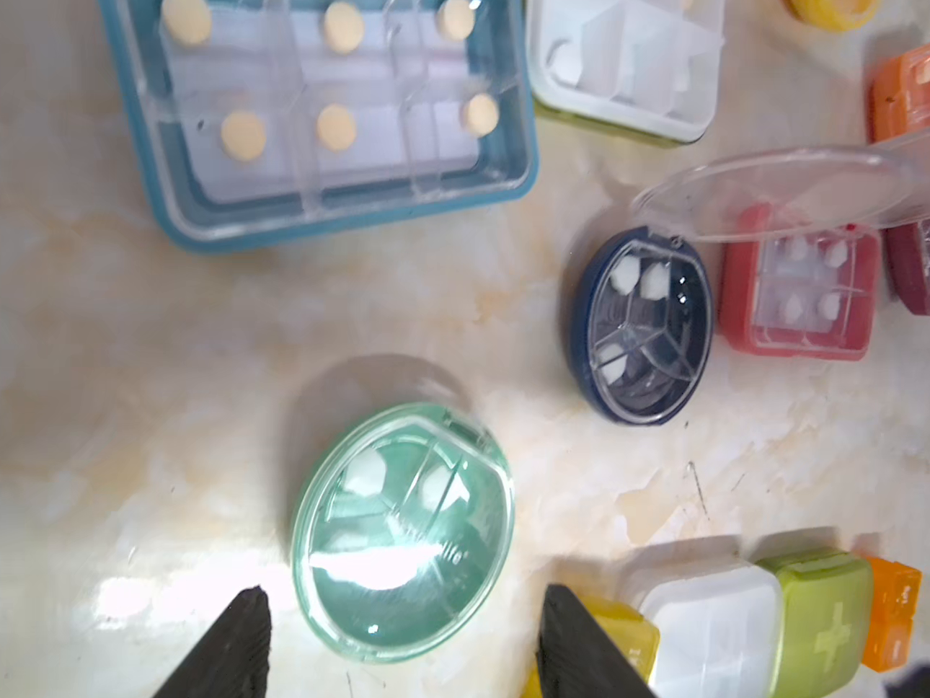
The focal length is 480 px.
Give the straight-line distance between the round green pillbox at [402, 533] and the tool tip. 55 mm.
Give the straight-line distance between the blue rectangular pillbox at [317, 85] and the tool tip. 124 mm.
